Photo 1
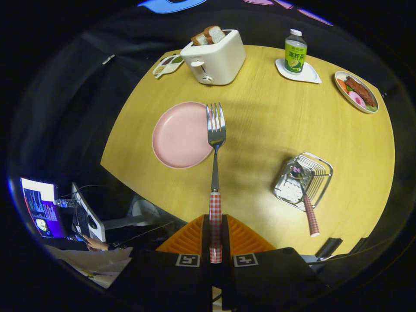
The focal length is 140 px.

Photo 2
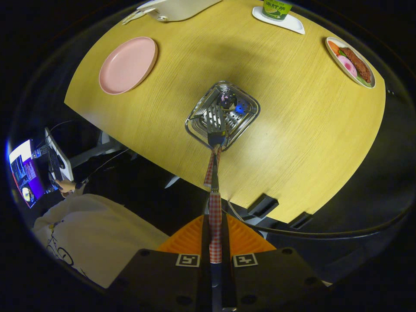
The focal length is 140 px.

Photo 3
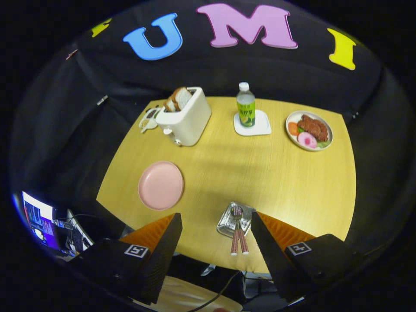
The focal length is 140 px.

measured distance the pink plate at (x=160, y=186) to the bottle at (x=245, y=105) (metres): 0.439
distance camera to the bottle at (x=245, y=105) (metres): 0.409
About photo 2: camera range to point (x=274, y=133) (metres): 0.263
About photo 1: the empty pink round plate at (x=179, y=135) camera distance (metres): 0.399
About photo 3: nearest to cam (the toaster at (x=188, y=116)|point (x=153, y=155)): toaster at (x=188, y=116)
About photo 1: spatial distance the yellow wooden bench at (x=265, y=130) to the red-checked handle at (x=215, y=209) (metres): 0.270
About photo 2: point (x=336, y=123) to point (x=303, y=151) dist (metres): 0.117
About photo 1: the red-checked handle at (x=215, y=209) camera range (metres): 0.130
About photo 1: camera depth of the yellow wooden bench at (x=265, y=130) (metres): 0.323
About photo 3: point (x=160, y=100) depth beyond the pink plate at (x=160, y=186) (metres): 0.345
